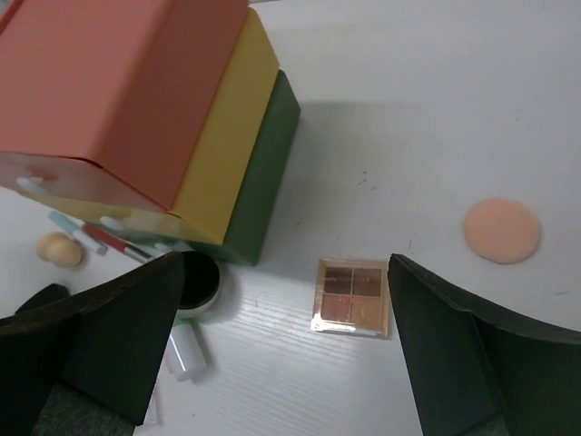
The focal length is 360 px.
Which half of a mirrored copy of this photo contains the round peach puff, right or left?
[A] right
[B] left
B
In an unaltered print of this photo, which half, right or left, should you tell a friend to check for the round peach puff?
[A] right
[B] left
A
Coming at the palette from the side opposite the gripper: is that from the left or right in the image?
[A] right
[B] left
A
